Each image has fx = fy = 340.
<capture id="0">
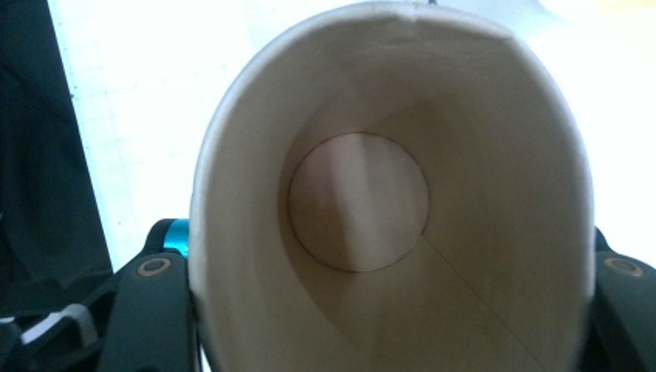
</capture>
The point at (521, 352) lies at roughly 6.7 cm from the camera.
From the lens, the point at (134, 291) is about 5.8 cm away.
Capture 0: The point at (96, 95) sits 26.4 cm from the camera.
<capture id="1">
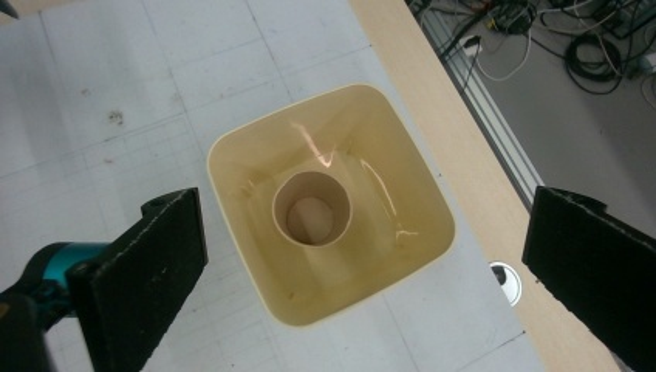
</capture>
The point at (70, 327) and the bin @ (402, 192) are 36.5 cm apart.
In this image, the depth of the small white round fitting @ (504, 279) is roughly 40.5 cm.
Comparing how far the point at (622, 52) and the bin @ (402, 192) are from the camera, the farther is the point at (622, 52).
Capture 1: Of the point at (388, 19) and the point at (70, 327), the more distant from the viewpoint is the point at (388, 19).
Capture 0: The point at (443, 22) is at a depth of 5.6 cm.
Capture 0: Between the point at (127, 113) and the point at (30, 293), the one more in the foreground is the point at (127, 113).
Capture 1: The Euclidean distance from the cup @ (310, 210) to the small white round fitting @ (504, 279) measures 25.1 cm.
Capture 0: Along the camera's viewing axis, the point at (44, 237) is 36.4 cm out.
